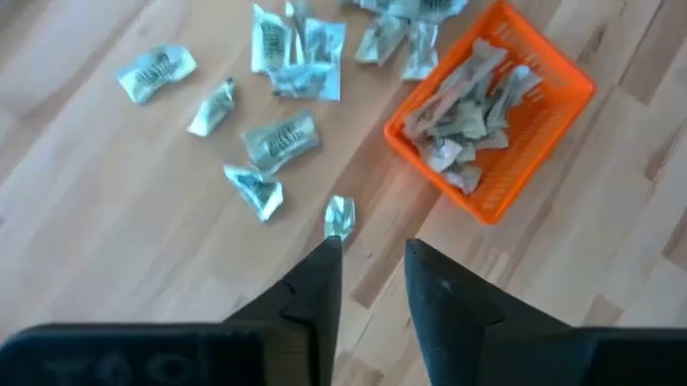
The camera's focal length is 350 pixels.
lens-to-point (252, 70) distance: 30.6 cm
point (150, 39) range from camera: 29.8 cm
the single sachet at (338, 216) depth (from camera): 30.4 cm
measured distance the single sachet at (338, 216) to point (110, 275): 19.5 cm
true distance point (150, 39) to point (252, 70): 9.1 cm
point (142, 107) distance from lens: 29.4 cm
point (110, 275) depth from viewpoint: 28.4 cm
